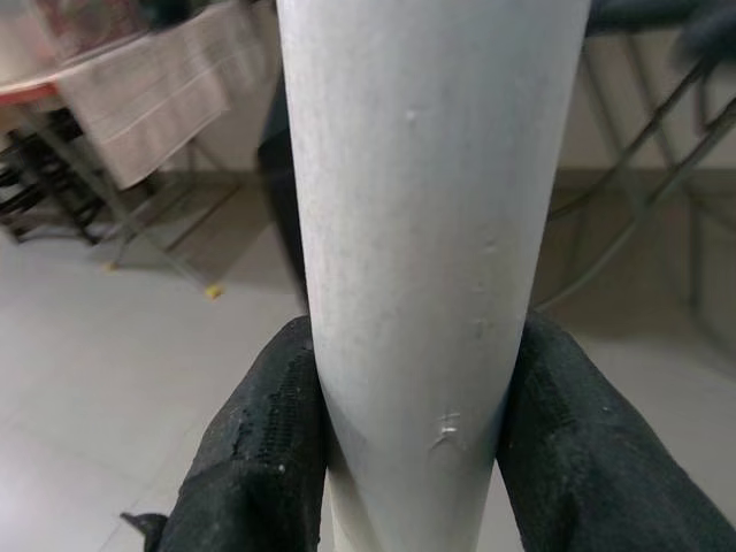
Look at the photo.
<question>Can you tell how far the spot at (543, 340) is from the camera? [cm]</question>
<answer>7.6</answer>
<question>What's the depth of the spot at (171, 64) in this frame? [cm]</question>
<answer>107.6</answer>
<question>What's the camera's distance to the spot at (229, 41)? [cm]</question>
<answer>121.6</answer>
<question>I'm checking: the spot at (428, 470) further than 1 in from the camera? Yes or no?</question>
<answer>yes</answer>
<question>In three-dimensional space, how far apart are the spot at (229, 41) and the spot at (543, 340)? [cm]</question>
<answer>135.9</answer>
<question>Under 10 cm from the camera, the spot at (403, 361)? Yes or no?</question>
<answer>yes</answer>
